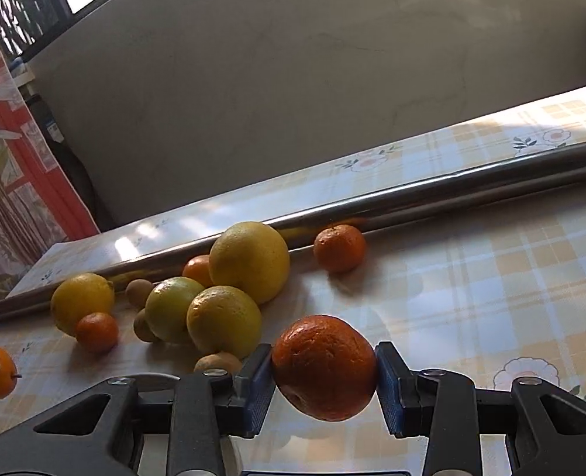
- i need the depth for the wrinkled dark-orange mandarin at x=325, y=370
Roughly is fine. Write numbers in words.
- twelve centimetres
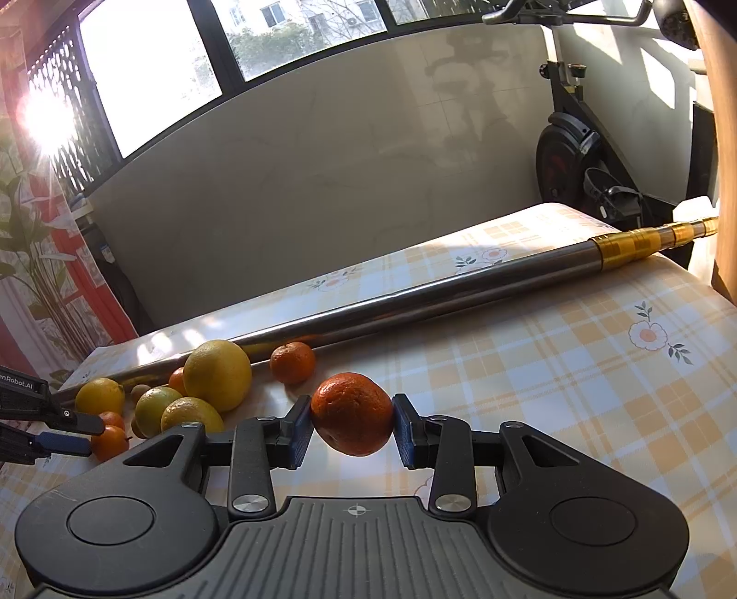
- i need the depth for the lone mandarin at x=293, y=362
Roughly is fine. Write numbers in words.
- twenty-six centimetres
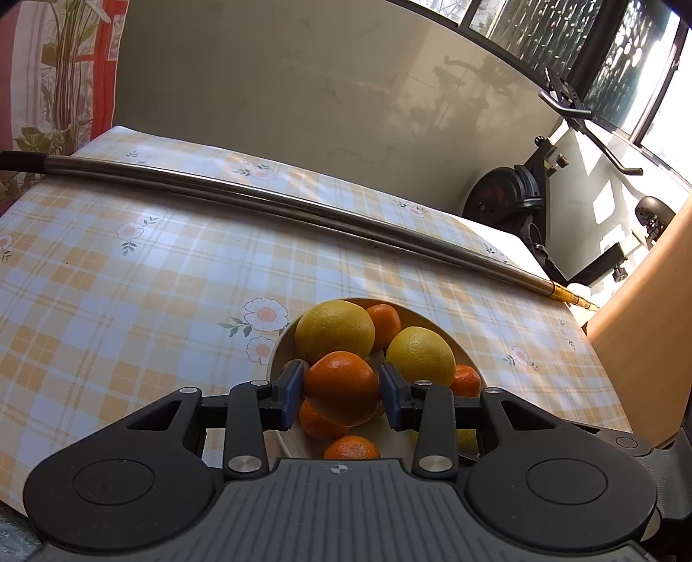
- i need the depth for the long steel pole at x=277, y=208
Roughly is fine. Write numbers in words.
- thirty-eight centimetres
